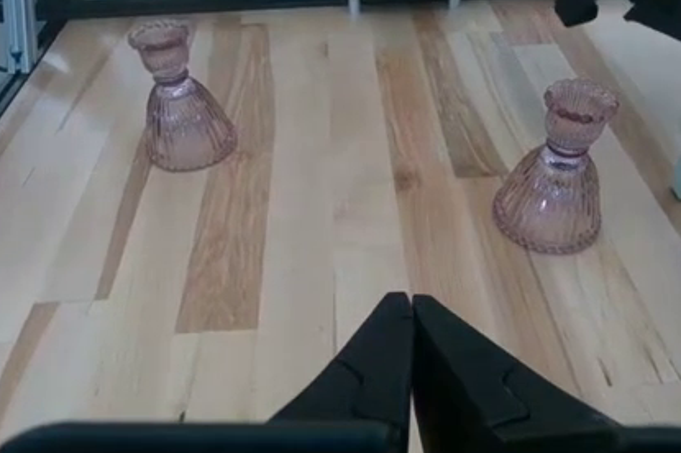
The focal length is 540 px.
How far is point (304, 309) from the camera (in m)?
0.303
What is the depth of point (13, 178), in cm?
38.8
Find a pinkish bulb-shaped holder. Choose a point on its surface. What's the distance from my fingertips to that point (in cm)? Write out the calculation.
Where the fingertips would meet: at (414, 316), depth ≈ 10.9 cm
Pinkish bulb-shaped holder: at (547, 199), depth ≈ 31.8 cm
Forward = object depth − fingertip depth = 31.8 − 10.9 = 20.9 cm
Right of the fingertips ≈ 10.0 cm
Down from the fingertips ≈ -3.4 cm
Total distance = √(forward² + right² + down²) = √(20.9² + 10.0² + (-3.4)²) = 23.4 cm
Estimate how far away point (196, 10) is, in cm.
57.0
